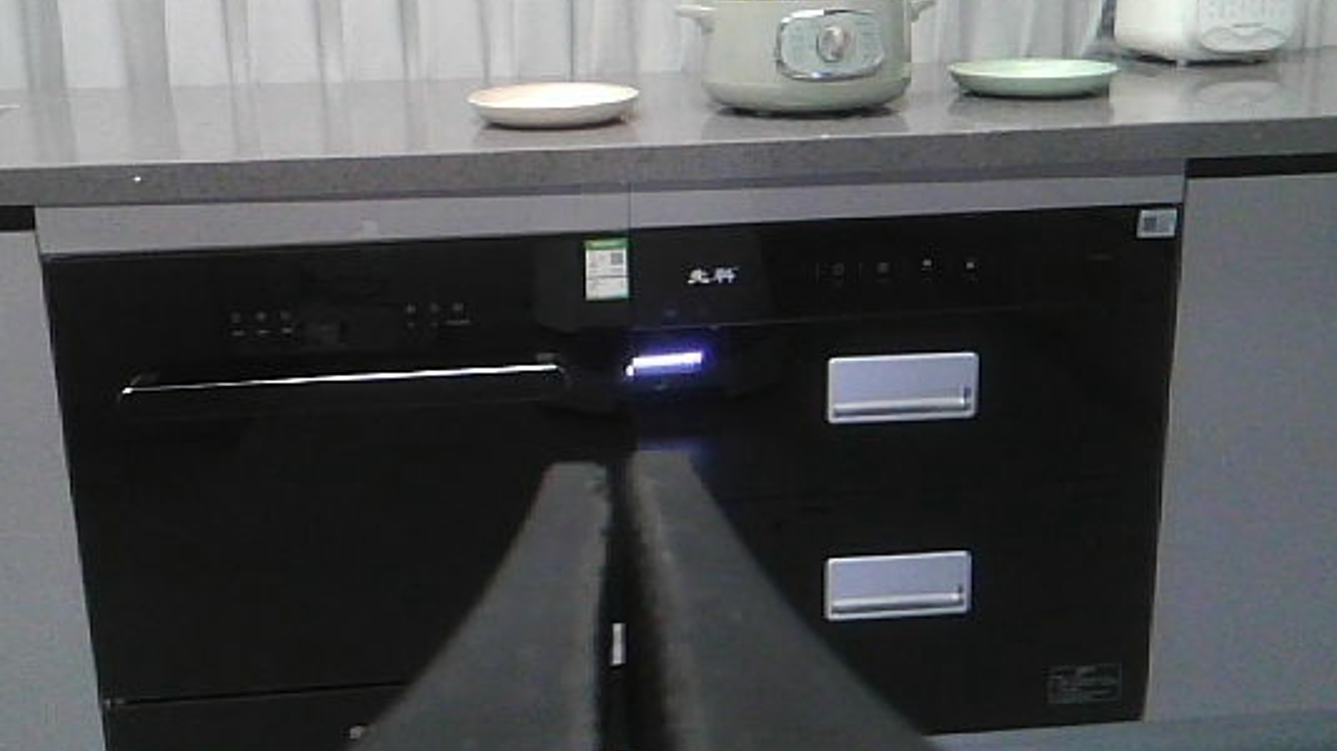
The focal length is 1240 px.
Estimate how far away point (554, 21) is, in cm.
186.9
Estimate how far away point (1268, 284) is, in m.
1.356
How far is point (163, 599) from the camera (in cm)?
132.0
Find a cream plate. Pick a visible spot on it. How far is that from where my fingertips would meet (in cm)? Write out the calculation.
Where the fingertips would meet: pixel (621, 537), depth: about 12.0 cm
Cream plate: pixel (527, 106), depth: about 146.3 cm
Ahead = object depth - fingertip depth = 146.3 - 12.0 = 134.3 cm
Right of the fingertips: about -10.9 cm
Down from the fingertips: about -17.4 cm
Total distance = sqrt(ahead^2 + right^2 + down^2) = sqrt(134.3^2 + (-10.9)^2 + (-17.4)^2) = 135.9 cm
